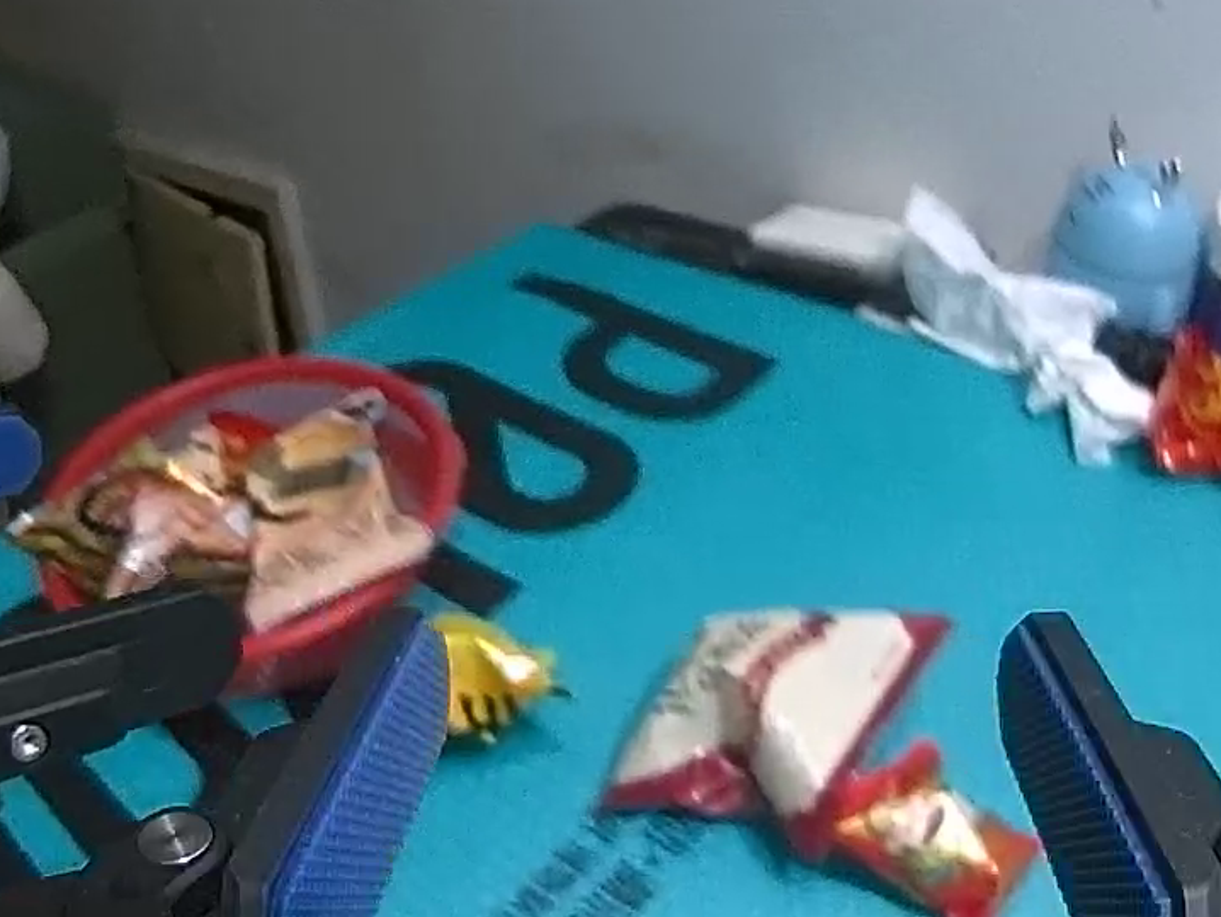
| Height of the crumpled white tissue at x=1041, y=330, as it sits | 0.058 m. |
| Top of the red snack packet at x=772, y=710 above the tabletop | 0.054 m. |
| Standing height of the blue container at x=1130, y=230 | 0.103 m. |
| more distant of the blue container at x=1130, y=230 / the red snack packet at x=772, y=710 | The blue container. |
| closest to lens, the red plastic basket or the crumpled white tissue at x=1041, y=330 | The red plastic basket. |
